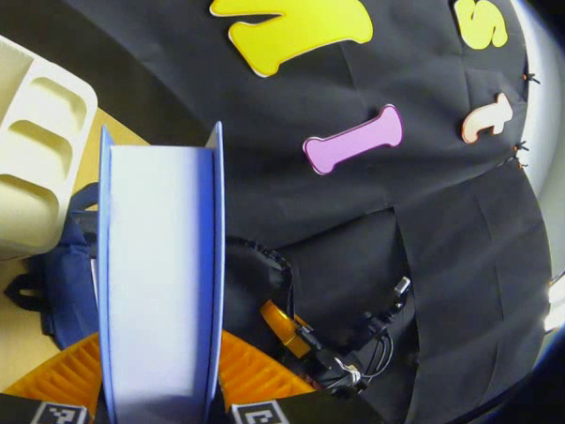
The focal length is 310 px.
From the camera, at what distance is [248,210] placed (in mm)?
814

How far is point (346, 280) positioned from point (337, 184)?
390 mm

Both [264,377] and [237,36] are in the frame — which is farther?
[237,36]

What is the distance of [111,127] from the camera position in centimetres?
56.0

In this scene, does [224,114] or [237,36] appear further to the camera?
[224,114]

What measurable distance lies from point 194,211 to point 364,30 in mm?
585

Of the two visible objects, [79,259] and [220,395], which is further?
[79,259]

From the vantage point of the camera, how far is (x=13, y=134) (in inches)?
7.68

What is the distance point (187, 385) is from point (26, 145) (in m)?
0.297

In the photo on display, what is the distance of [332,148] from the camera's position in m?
0.707

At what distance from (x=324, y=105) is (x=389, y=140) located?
214 millimetres

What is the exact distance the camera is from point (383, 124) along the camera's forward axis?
65.8 cm

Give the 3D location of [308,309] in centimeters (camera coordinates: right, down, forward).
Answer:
(12.9, 42.0, 112.4)

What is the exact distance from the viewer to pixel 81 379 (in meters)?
0.075

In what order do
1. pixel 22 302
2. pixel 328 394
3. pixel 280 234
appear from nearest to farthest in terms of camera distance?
1. pixel 328 394
2. pixel 22 302
3. pixel 280 234

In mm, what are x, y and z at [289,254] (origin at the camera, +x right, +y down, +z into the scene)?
(25, 146, 917)

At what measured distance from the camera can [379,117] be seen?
0.638 m

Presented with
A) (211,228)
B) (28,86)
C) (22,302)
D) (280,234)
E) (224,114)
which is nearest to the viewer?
(211,228)

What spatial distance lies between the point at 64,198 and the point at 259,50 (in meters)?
0.450

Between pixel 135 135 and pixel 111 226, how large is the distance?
0.655m

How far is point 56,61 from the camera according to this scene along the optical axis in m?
0.373

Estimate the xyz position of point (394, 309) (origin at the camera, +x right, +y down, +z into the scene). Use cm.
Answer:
(17.7, 15.1, 39.4)

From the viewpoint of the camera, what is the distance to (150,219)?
9.8 centimetres
